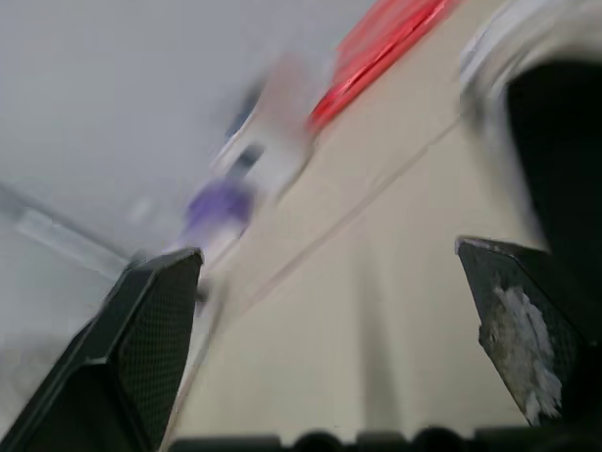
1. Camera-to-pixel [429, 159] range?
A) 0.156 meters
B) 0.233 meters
B
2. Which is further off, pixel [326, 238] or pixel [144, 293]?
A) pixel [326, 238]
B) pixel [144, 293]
A
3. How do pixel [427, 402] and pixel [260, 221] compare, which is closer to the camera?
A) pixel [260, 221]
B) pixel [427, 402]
B
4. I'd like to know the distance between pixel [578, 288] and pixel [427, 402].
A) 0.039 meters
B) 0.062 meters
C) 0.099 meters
C
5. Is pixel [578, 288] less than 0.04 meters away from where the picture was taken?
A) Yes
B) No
B
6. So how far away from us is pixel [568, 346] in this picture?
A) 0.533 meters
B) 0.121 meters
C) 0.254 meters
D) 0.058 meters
D
